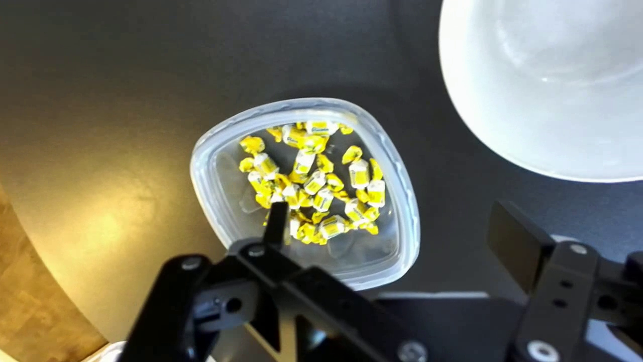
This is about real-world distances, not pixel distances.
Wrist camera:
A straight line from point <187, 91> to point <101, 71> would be 3.4 in long.
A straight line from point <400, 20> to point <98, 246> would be 18.2 in long.
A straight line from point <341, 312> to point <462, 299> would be 1.4 in long.
